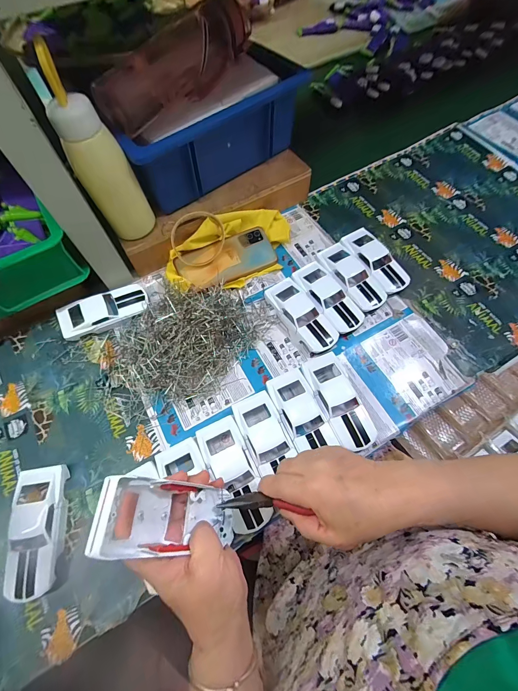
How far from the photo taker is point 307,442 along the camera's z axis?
1.232 ft

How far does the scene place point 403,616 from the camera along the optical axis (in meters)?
0.207

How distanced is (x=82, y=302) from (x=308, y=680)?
19.42 inches

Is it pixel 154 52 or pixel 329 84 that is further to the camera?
pixel 329 84

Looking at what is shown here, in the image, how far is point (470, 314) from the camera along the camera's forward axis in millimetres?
474

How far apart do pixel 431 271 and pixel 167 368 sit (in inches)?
18.28

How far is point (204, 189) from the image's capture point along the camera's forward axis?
487 millimetres

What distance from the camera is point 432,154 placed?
2.136 ft

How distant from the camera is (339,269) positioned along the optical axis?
1.650 feet

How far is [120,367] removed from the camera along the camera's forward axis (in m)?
0.436

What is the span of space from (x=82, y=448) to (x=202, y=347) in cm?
20.6

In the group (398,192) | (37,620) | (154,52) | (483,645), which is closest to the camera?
(483,645)

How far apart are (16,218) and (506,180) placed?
2.930ft

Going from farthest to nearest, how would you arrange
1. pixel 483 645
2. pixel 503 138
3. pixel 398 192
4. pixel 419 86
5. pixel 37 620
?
pixel 419 86
pixel 503 138
pixel 398 192
pixel 37 620
pixel 483 645

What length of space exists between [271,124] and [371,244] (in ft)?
0.836

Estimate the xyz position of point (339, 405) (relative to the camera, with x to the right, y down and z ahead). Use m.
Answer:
(0.112, 0.083, 0.418)

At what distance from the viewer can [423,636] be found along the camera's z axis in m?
0.188

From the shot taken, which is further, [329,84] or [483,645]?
[329,84]

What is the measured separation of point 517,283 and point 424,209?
8.29 inches

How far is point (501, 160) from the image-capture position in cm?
63.7

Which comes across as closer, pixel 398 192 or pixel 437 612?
pixel 437 612

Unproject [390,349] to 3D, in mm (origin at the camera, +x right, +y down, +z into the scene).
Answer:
(198, 5, 452)

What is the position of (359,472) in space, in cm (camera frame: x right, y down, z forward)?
(8.9, 11.3, 26.6)
